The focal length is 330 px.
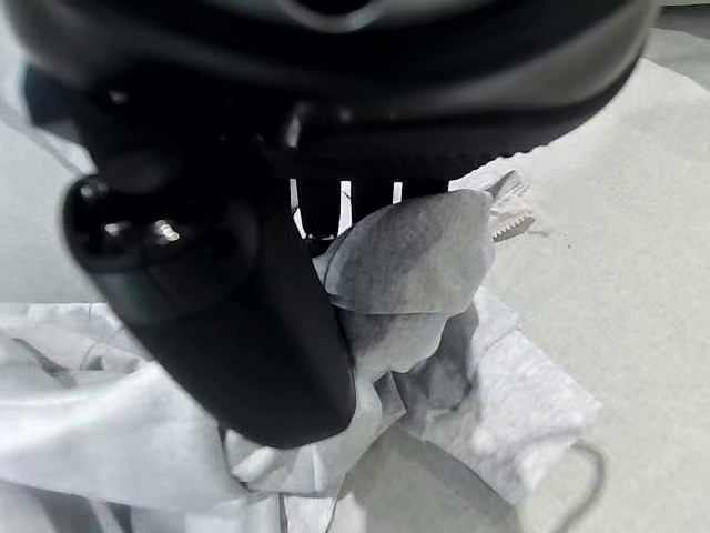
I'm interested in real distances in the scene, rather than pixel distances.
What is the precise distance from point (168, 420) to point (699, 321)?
259mm

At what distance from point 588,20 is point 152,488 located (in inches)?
6.73

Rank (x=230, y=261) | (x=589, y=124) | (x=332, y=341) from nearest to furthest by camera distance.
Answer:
1. (x=230, y=261)
2. (x=332, y=341)
3. (x=589, y=124)

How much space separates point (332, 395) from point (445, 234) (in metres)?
0.046

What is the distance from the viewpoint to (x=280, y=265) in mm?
56

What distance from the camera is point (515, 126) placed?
60 mm

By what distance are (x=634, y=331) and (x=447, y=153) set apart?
200 mm

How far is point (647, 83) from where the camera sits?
27.6cm

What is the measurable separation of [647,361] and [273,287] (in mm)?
219

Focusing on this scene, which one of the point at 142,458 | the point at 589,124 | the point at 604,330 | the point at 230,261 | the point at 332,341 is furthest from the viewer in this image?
the point at 589,124

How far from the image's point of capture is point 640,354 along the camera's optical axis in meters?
0.185

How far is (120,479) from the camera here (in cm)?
11.9

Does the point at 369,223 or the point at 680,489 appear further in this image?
the point at 680,489

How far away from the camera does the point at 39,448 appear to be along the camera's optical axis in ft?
0.393

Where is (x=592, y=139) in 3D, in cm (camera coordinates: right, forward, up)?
(19.8, 27.7, 11.5)

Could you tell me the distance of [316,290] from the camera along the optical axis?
0.224ft

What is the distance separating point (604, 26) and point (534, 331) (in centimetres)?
20.2

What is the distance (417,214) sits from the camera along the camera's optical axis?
0.080 metres

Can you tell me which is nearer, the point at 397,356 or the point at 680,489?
the point at 397,356

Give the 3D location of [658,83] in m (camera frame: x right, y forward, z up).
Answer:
(0.250, 0.271, 0.159)

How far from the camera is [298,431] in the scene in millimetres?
79

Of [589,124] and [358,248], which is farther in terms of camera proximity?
[589,124]

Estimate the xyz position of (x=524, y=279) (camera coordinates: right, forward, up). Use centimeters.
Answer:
(12.1, 23.8, -0.1)
